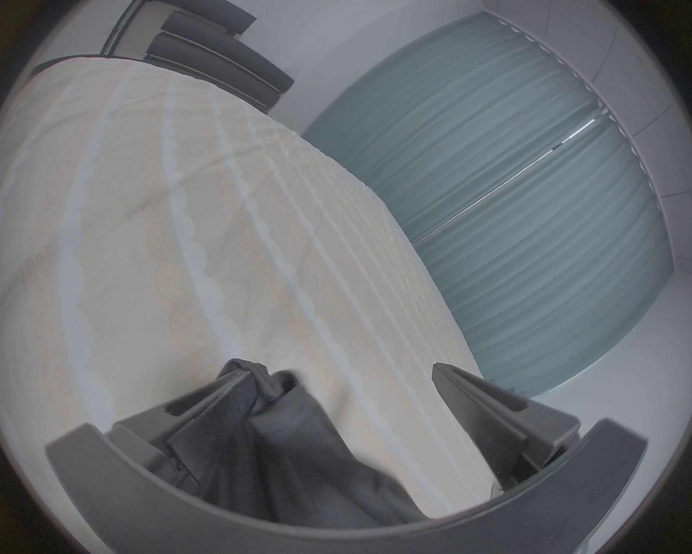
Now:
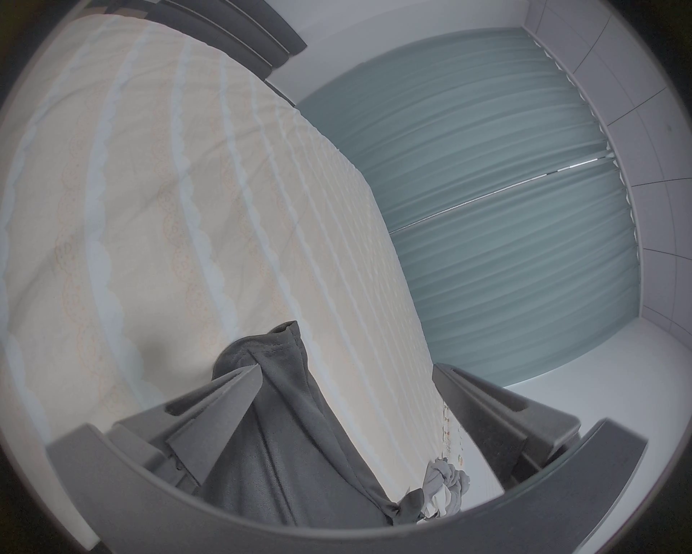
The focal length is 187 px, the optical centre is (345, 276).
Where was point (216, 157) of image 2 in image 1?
[213, 171]
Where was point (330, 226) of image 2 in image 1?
[351, 238]
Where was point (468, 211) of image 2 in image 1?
[487, 206]
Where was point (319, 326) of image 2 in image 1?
[356, 350]
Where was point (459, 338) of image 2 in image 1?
[505, 342]
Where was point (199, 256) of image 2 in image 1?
[191, 271]
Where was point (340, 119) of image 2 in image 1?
[341, 144]
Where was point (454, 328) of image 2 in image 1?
[498, 332]
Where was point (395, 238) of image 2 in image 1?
[419, 249]
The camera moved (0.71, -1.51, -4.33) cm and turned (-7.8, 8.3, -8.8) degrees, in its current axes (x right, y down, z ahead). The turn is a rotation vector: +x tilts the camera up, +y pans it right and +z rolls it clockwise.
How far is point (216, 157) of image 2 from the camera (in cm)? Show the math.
In image 1: (213, 171)
Lens distortion: too large to triangulate
Depth by eye ≈ 15.5 cm
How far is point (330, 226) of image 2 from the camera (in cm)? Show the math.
In image 1: (351, 238)
Lens distortion: small
Without the rotation = (351, 238) rotated by (7.8, -8.3, 8.8) degrees = (332, 210)
Disparity in y = 210 - 226 = -16 px
Pixels from centre = 210 - 276 = -66 px
Depth = (focal length · move down - pixels from centre · move ahead) / disparity = (187 · (-1.51) - (-66) · (-4.33)) / (-16) = (-282.37 - 285.78) / (-16) = -568.15 / (-16) = 35.5 cm
